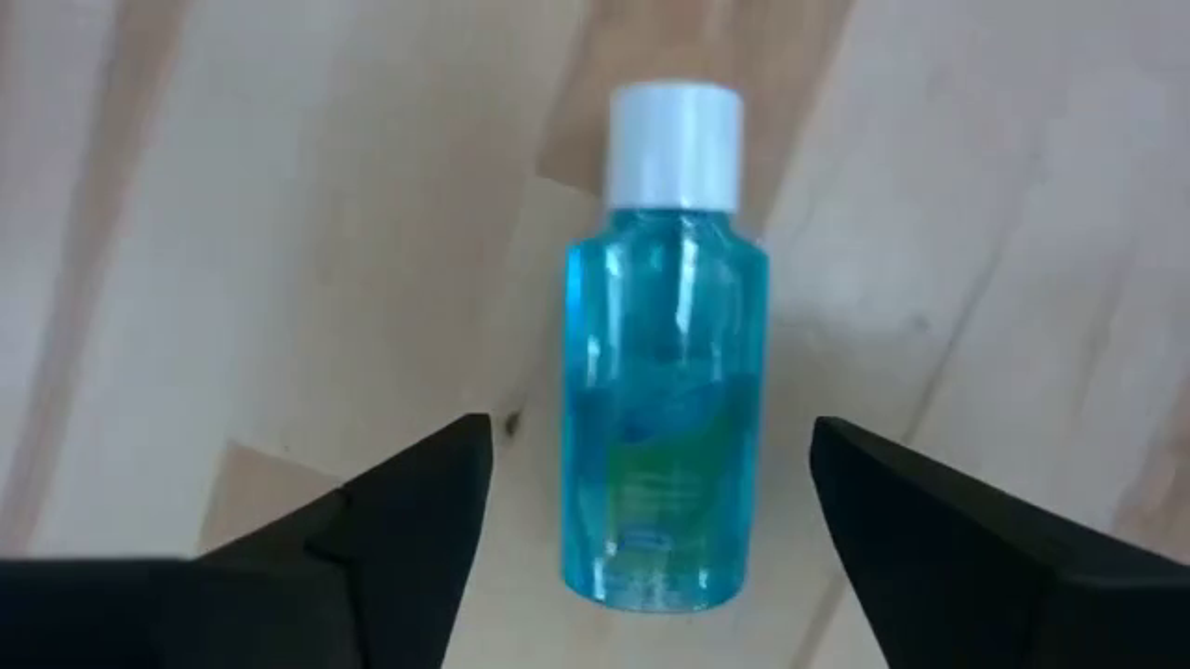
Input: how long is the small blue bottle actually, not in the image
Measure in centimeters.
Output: 8.5 centimetres
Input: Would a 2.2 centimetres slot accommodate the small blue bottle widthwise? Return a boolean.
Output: false
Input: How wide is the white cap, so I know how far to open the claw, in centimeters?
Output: 2.1 centimetres
